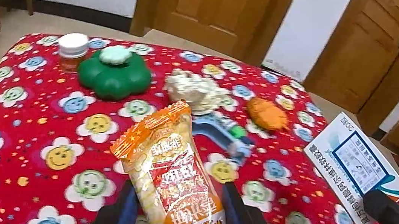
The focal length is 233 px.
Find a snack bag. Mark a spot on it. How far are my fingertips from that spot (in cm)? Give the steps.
Where the fingertips would meet: pixel (182, 187), depth ≈ 13.1 cm
Snack bag: pixel (182, 197), depth ≈ 10.7 cm
Forward = object depth - fingertip depth = 10.7 - 13.1 = -2.4 cm
Right of the fingertips ≈ 0.0 cm
Down from the fingertips ≈ -0.1 cm
Distance = √(forward² + right² + down²) = √((-2.4)² + 0.0² + (-0.1)²) = 2.4 cm
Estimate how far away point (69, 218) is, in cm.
15.7
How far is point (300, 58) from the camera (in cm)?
144.4
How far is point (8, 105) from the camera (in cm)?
21.1
